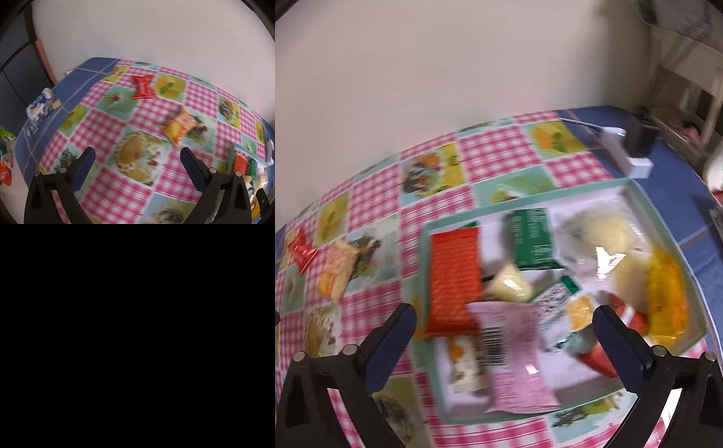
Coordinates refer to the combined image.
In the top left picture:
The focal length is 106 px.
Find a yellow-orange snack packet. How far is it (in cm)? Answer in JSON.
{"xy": [180, 126], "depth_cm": 22.3}
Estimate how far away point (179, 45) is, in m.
0.303
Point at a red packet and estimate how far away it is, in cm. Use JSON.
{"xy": [143, 86], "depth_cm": 29.1}
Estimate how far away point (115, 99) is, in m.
0.324
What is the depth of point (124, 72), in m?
0.406
